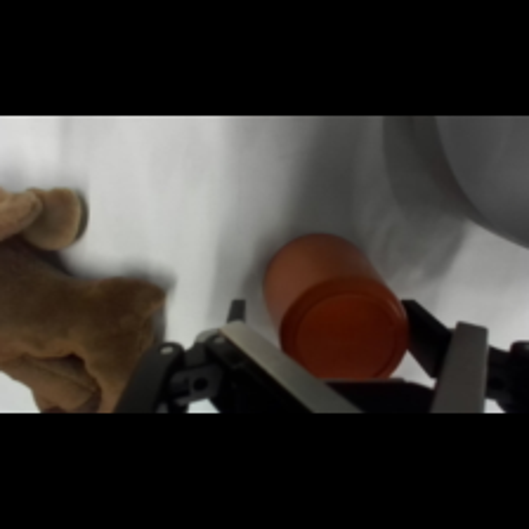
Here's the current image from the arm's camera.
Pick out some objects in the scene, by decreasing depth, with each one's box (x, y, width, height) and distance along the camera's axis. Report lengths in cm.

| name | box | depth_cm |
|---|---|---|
| gray round bowl | [435, 116, 94, 130] | 17.8 |
| brown stuffed toy | [0, 189, 165, 224] | 16.4 |
| orange cup | [264, 234, 145, 146] | 13.3 |

